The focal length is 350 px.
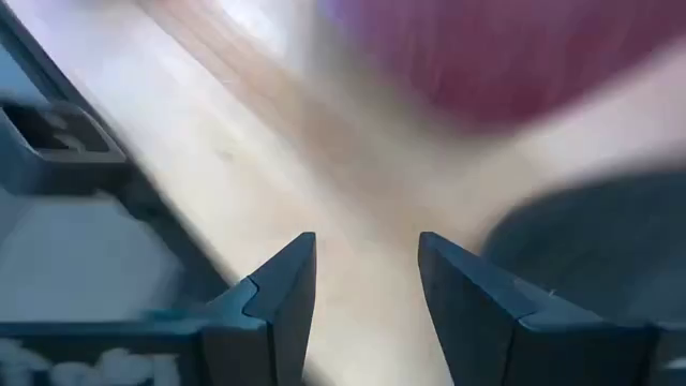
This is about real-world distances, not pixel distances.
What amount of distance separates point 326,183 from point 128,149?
127mm

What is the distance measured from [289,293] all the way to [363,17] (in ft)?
0.46

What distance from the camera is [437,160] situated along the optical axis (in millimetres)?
151

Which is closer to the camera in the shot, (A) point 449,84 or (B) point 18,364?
(B) point 18,364

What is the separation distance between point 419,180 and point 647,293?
0.09 metres

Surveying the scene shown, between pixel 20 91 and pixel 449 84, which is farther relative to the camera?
pixel 20 91

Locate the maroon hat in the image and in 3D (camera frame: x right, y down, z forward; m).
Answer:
(504,64), at (0.067, -0.053, 0.142)

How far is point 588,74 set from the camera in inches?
5.24

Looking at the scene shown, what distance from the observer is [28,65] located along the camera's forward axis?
232 millimetres

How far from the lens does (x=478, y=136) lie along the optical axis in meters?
0.15

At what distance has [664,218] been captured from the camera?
12.5cm

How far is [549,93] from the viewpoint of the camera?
13.7 centimetres

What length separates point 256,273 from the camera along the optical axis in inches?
2.98

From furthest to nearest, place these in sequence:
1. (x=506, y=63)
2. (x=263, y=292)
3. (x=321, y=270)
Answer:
1. (x=321, y=270)
2. (x=506, y=63)
3. (x=263, y=292)

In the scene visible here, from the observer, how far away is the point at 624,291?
0.13 metres

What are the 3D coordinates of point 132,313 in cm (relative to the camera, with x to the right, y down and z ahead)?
(-11.8, 6.7, 19.4)

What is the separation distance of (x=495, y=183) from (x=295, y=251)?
9.5 centimetres

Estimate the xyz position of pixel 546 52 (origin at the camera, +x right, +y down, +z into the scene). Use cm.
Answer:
(8.2, -5.7, 13.8)
